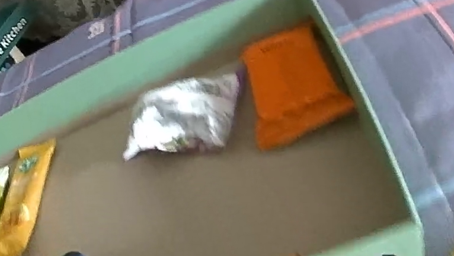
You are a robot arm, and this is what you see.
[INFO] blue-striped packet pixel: not in the image
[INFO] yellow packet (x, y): column 21, row 202
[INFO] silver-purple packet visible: true
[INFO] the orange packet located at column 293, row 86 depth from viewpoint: 30.6 centimetres
